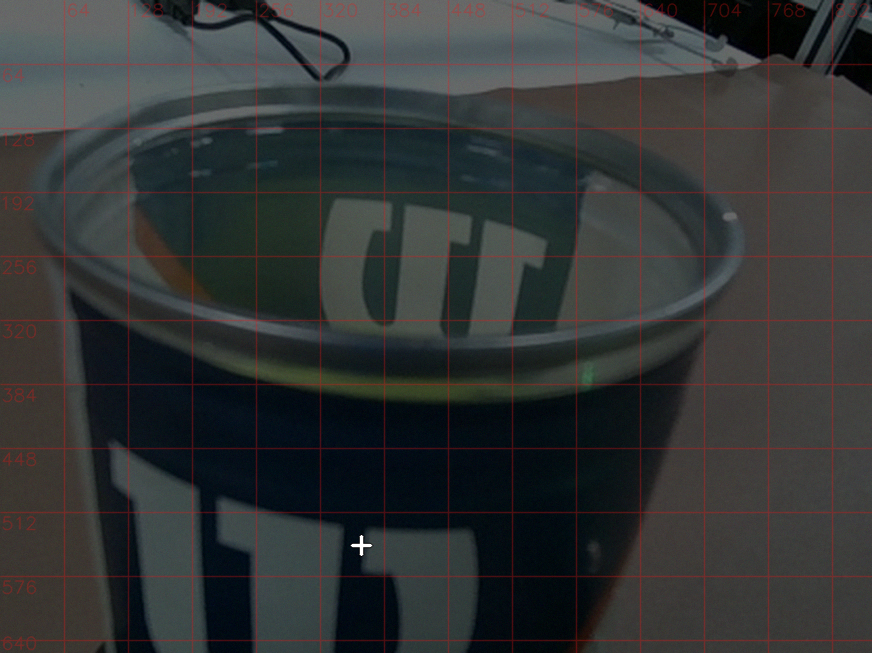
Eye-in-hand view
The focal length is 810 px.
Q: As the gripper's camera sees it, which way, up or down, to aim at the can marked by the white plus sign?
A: Up
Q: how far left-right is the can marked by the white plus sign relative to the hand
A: 0.6 cm right
